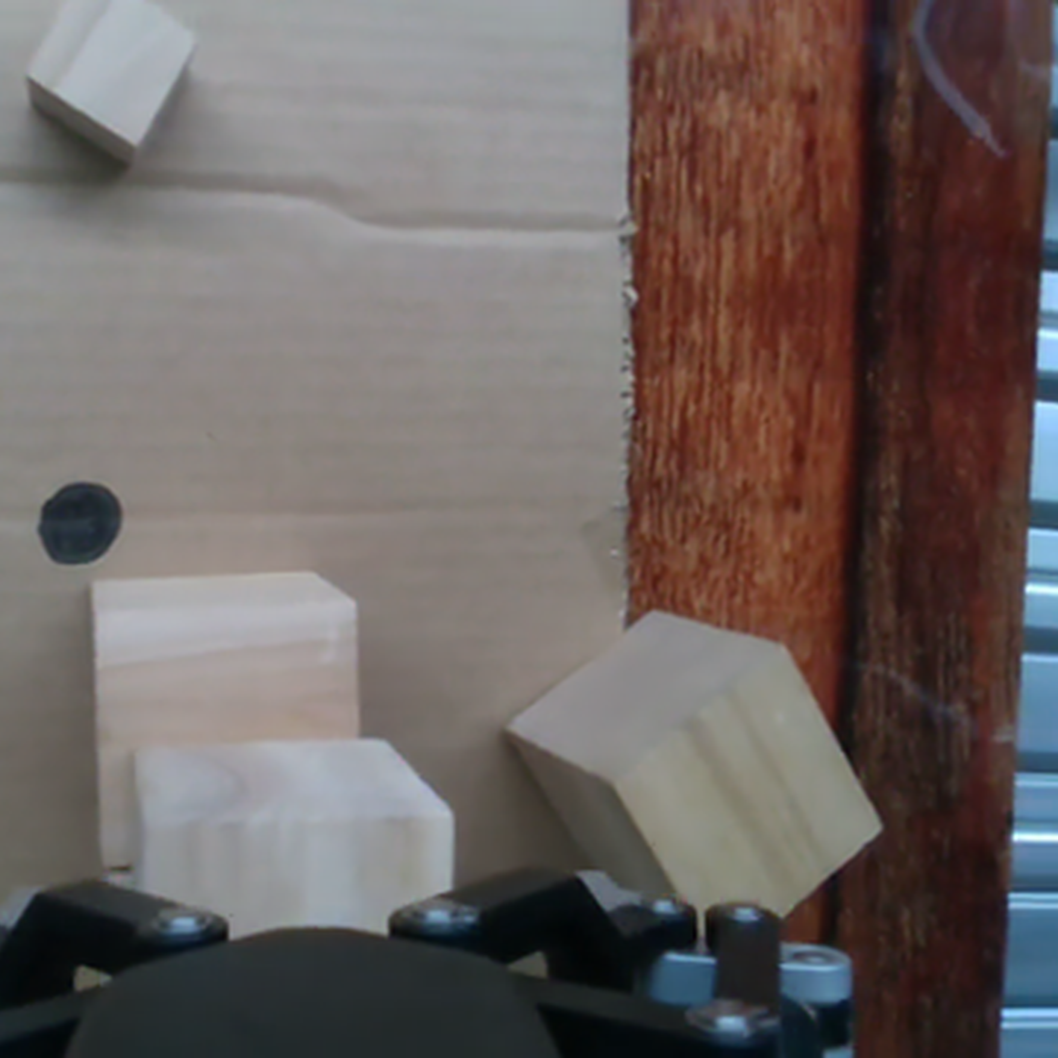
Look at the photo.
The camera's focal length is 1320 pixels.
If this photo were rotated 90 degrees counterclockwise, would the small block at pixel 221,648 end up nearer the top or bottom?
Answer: bottom
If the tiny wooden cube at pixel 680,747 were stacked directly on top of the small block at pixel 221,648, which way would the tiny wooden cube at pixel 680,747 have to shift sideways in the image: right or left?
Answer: left
